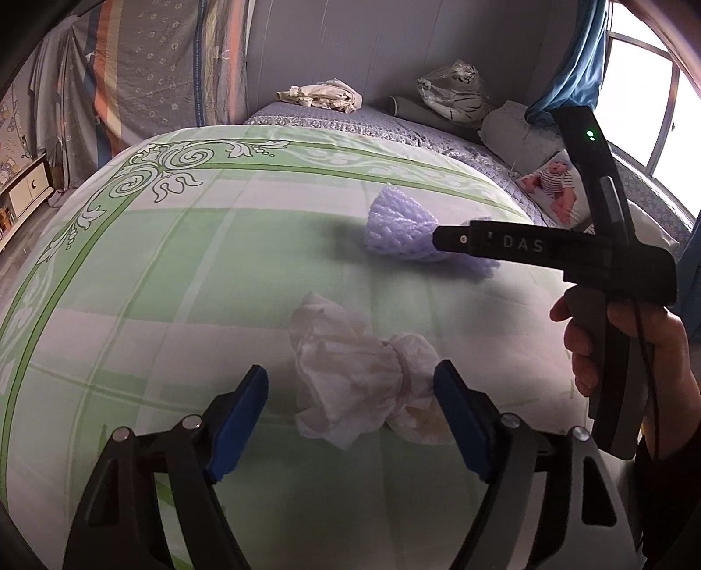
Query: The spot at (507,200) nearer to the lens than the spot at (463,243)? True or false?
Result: false
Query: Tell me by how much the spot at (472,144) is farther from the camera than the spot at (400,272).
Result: I'd say 1.305 m.
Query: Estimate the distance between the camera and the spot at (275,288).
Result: Its depth is about 0.169 m.
